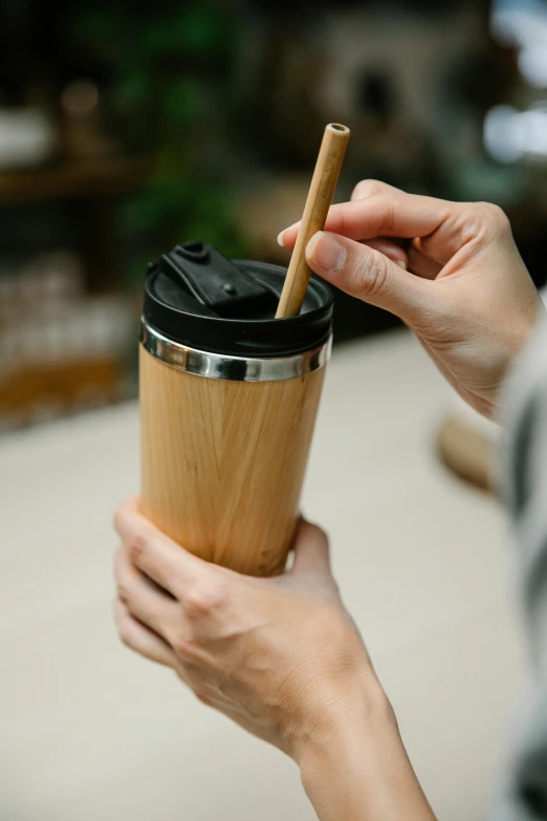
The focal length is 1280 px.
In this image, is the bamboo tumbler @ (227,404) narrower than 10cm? yes
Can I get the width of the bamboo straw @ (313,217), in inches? about 0.4in
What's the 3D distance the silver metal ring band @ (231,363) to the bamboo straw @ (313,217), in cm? about 7.9cm
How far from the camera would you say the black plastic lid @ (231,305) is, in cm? about 60.1cm
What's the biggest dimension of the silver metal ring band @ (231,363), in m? about 0.081m
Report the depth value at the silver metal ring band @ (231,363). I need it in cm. about 57.4cm
